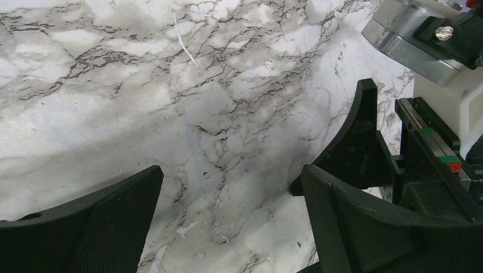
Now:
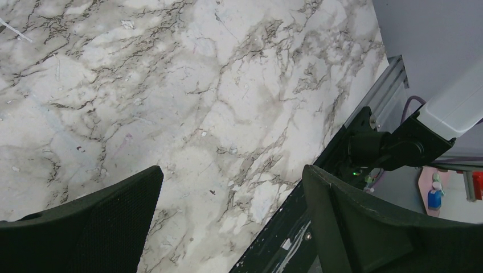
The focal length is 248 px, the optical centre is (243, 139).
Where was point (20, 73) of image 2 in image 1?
[182, 93]
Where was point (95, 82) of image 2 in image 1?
[233, 112]
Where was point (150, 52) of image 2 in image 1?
[280, 93]
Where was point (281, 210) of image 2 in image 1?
out of view
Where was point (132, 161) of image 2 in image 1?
[243, 197]
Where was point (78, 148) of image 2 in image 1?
[205, 173]
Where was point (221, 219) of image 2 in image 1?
out of view
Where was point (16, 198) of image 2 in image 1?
hidden
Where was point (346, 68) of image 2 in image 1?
hidden
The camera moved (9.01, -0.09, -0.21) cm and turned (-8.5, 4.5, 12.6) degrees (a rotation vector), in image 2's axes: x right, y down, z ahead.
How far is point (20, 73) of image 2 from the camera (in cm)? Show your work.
Same point in image 1: (182, 93)
Lens distortion: small
Corrected for the turn = (182, 93) rotated by (8.5, -4.5, -12.6) degrees = (145, 70)
Disparity in x = 145 - 20 = 125 px
Pixels from centre = 145 - 243 = -98 px
Depth = (focal length * move right - pixels from centre * move ahead) / disparity = (248 * 9.01 - (-98) * (-0.21)) / 125 = (2234.48 - 20.58) / 125 = 2213.9 / 125 = 17.7 cm
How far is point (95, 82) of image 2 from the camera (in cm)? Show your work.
Same point in image 1: (233, 112)
Lens distortion: small
Corrected for the turn = (233, 112) rotated by (8.5, -4.5, -12.6) degrees = (203, 79)
Disparity in x = 203 - 95 = 108 px
Pixels from centre = 203 - 243 = -40 px
Depth = (focal length * move right - pixels from centre * move ahead) / disparity = (248 * 9.01 - (-40) * (-0.21)) / 108 = (2234.48 - 8.4) / 108 = 2226.08 / 108 = 20.6 cm
